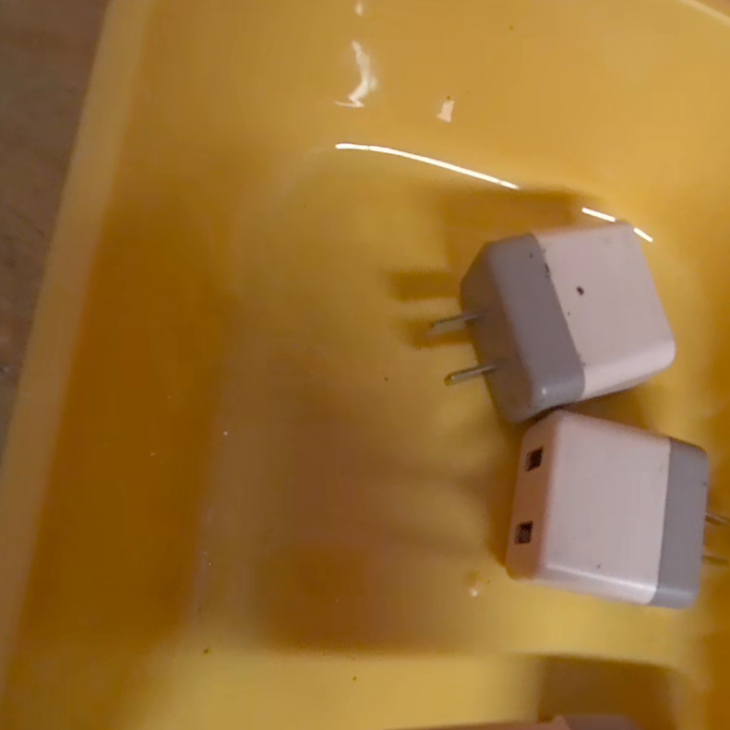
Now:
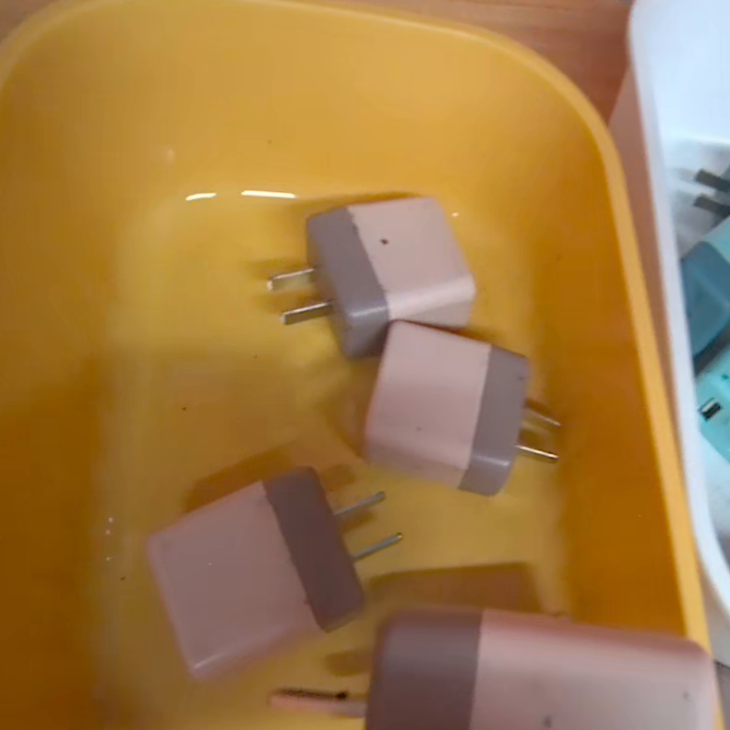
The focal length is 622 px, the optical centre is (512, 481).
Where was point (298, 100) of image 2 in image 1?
[509, 58]
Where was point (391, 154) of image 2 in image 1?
[595, 146]
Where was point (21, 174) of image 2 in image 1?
[158, 131]
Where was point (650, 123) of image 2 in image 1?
out of view
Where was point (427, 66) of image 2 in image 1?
[692, 59]
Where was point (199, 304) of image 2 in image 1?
[327, 297]
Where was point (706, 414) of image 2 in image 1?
out of view
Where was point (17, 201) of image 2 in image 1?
[150, 174]
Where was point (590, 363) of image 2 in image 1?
out of view
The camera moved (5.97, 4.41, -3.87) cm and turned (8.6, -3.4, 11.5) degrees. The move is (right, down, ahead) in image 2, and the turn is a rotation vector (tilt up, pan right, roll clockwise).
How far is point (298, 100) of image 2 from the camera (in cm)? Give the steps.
In image 1: (509, 58)
Lens distortion: small, but non-square pixels can throw off triangulation
Depth by eye ≈ 19.6 cm
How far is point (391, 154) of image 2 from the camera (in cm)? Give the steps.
In image 1: (595, 146)
Lens distortion: small, but non-square pixels can throw off triangulation
Depth by eye ≈ 21.6 cm
